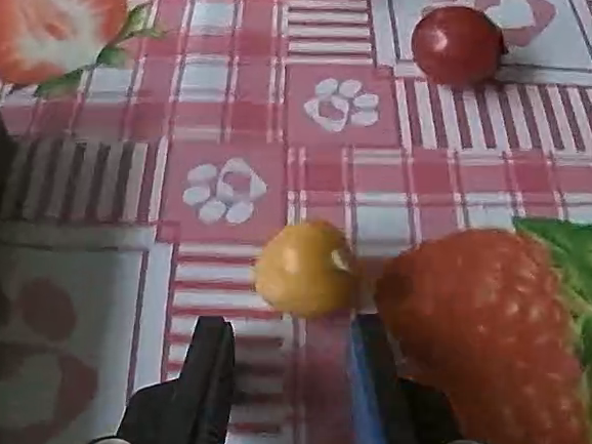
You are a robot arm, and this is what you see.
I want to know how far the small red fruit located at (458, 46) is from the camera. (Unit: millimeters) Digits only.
162
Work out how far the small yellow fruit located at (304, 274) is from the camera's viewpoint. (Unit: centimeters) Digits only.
12.6
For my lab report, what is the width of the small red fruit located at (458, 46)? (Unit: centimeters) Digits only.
2.5
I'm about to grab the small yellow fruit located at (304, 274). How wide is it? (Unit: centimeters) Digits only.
2.1
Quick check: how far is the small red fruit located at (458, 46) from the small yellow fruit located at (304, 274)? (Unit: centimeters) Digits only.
7.7
